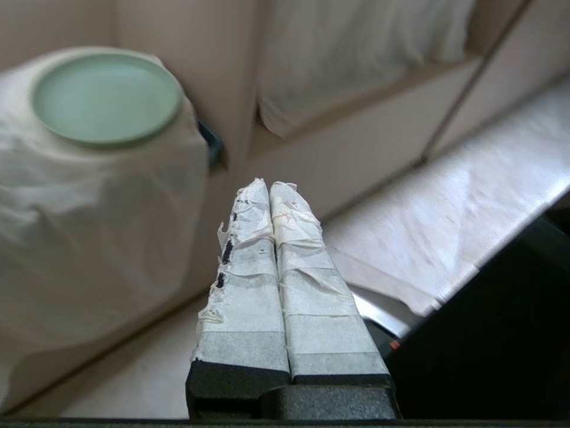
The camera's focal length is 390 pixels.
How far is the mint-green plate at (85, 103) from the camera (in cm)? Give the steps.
Physical size ~ 19.3 cm
Edges: (36, 115), (177, 82)
Size in the image = sqrt((177 - 36)**2 + (115 - 82)**2) = 145 px
Depth = focal length * physical size / size in the image = 390 * 19.3 / 145 = 51.9 cm
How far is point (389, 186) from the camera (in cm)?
122.7
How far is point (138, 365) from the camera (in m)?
0.80
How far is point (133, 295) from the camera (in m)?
0.57
